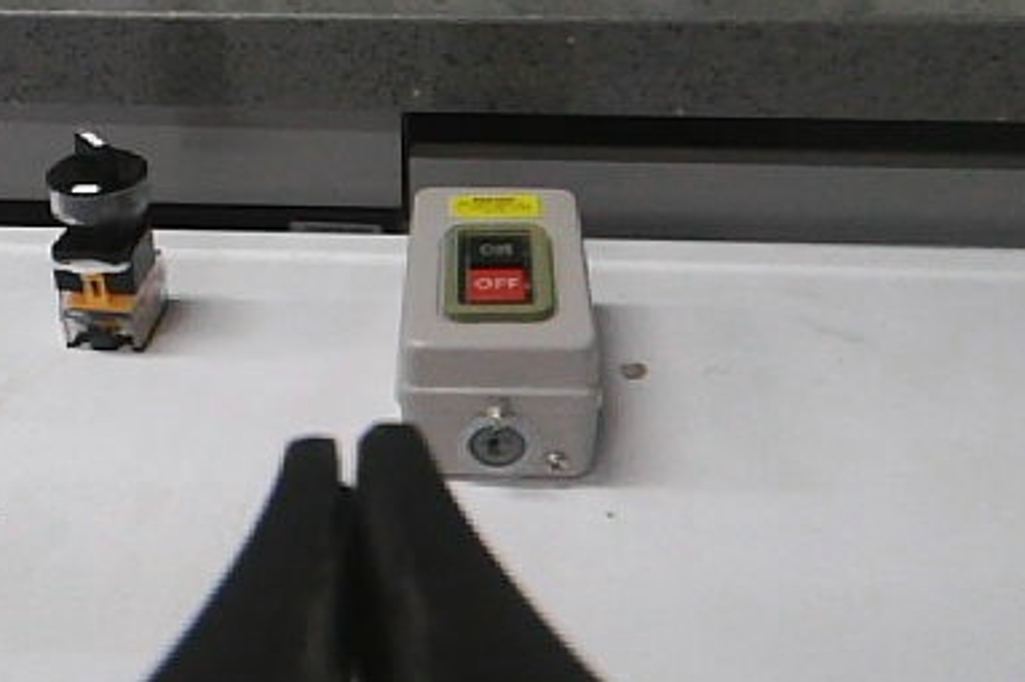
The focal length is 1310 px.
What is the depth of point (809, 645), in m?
0.335
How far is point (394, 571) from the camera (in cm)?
8.7
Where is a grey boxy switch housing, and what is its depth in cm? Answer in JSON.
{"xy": [496, 338], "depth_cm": 37.6}
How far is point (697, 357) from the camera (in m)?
0.449
